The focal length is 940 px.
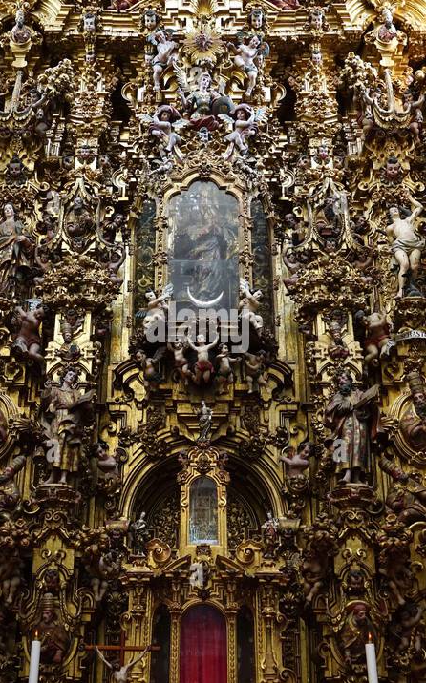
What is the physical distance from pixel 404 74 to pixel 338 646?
30.2ft

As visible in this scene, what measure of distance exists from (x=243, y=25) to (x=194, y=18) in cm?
82

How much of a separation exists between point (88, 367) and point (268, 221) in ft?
12.9

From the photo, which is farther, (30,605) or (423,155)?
(423,155)

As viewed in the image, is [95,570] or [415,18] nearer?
[95,570]

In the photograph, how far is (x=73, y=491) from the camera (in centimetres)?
1218

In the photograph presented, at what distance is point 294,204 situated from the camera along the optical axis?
49.0ft

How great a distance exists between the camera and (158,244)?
14340mm

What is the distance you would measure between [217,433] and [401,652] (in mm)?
3884

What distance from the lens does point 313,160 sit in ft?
48.8

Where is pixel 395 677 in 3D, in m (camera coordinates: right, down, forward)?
(2.25, 4.15, 11.54)

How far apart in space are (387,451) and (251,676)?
3539mm

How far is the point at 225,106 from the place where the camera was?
49.9 ft

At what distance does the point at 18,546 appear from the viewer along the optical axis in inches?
467

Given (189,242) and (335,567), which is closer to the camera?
(335,567)

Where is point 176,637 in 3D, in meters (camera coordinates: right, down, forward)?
(-0.48, 3.88, 12.22)

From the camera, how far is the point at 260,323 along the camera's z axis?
13.6m

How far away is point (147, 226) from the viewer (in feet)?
49.1

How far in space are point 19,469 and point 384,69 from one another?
8.70 m

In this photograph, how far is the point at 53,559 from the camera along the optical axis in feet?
38.7

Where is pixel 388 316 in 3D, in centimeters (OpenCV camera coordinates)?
(251, -36, 1359)
